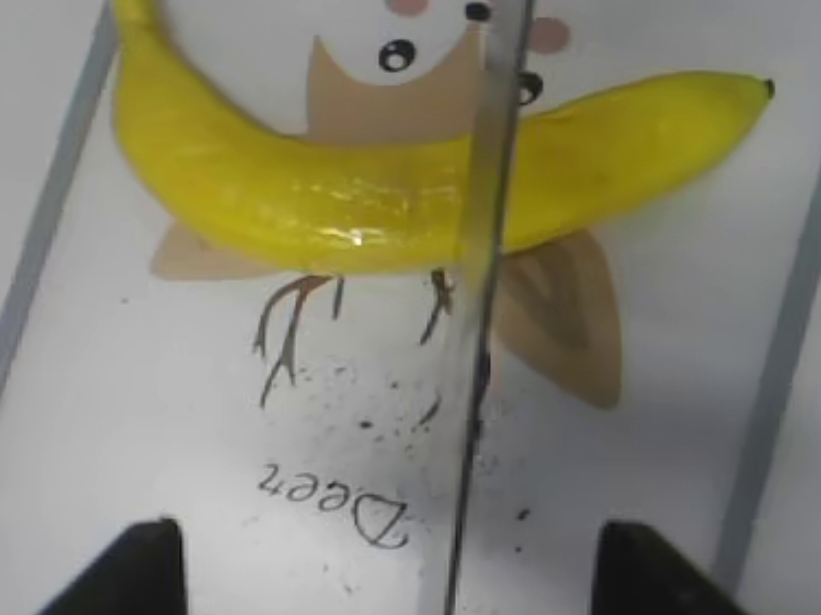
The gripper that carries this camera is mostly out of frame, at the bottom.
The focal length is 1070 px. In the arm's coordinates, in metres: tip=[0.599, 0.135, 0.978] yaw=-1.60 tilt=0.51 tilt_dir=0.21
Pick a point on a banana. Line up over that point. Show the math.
Banana: at (266, 195)
Where the gripper would land: (461, 523)
Offset right in the picture ≈ -0.051 m
Offset up in the picture ≈ 0.088 m
Picture right, in the arm's axes = (cos(yaw), sin(yaw)) = (cos(-1.60), sin(-1.60)) = (-0.029, -1.000)
Picture up, in the arm's axes = (-sin(yaw), cos(yaw)) = (1.000, -0.029)
Move = offset right × picture right + offset up × picture up = -0.051 × (-0.029, -1.000) + 0.088 × (1.000, -0.029) = (0.089, 0.048) m
Target = tip + move = (0.599, 0.135) + (0.089, 0.048) = (0.688, 0.183) m
Distance to move = √(0.089² + 0.048²) = 0.101 m
Lined up to begin with (within 0.02 m)? 0.101 ≥ 0.02, so no
